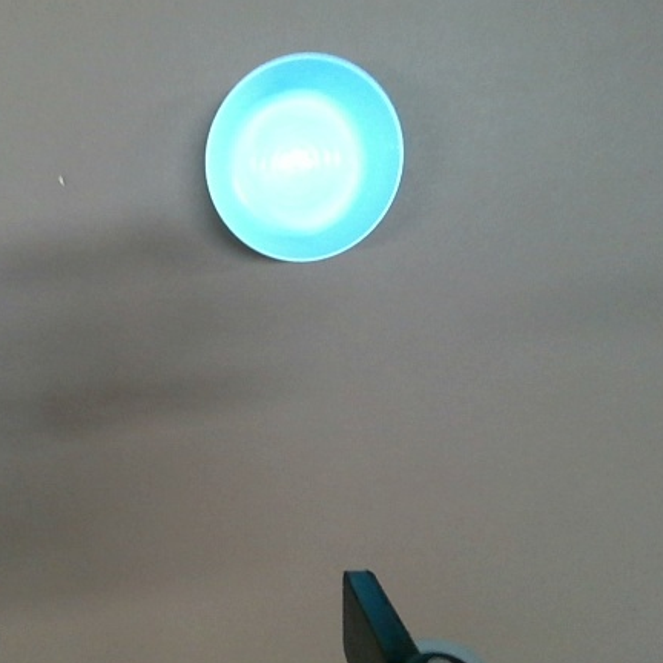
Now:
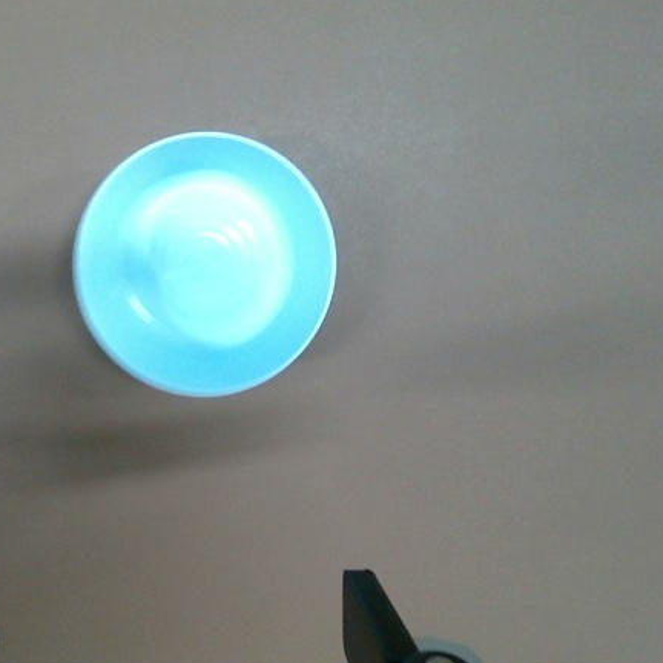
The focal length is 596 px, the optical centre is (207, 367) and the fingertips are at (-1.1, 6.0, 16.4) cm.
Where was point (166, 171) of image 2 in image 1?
[271, 88]
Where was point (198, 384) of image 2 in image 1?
[283, 256]
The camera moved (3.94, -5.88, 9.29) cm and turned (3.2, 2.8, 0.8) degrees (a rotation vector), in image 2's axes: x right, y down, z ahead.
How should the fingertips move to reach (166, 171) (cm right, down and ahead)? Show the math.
Match in image 1: (271, 88)
Lens distortion: small
With the camera's turn undone = (271, 88) rotated by (-3.2, -2.8, -0.8) degrees = (237, 128)
Parallax in x = 237 - 166 = 71 px
Pixels from centre = 237 - 207 = 30 px
Depth = (focal length × move right - pixels from centre × move ahead) / parallax = (596 × 3.94 - 30 × 9.29) / 71 = (2348.24 - 278.7) / 71 = 2069.54 / 71 = 29.1 cm
Right of the camera = (x - centre x) × depth / focal length = (166 - 207) × 29.1 / 596 = -2.0 cm
Down from the camera = (y - centre y) × depth / focal length = (171 - 367) × 29.1 / 596 = -9.6 cm
Offset = (right, down, depth) - fingertips = (-2.0, -9.6, 29.1) - (-1.1, 6.0, 16.4) = (-0.9, -15.6, 12.7) cm
Would closing now pinch that exact spot? no
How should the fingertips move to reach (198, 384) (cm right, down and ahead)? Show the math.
Match in image 1: (283, 256)
Lens distortion: small
With the camera's turn undone = (283, 256) rotated by (-3.2, -2.8, -0.8) degrees = (252, 290)
Parallax in y = 290 - 384 = -94 px
Pixels from centre = 290 - 367 = -77 px
Depth = (focal length × move down - pixels from centre × move ahead) / parallax = (596 × (-5.88) - (-77) × 9.29) / (-94) = (-3504.48 - (-715.33)) / (-94) = -2789.15 / (-94) = 29.7 cm
Right of the camera = (x - centre x) × depth / focal length = (198 - 207) × 29.7 / 596 = -0.4 cm
Down from the camera = (y - centre y) × depth / focal length = (384 - 367) × 29.7 / 596 = 0.8 cm
Offset = (right, down, depth) - fingertips = (-0.4, 0.8, 29.7) - (-1.1, 6.0, 16.4) = (0.7, -5.2, 13.3) cm
Would closing now pinch that exact spot? no
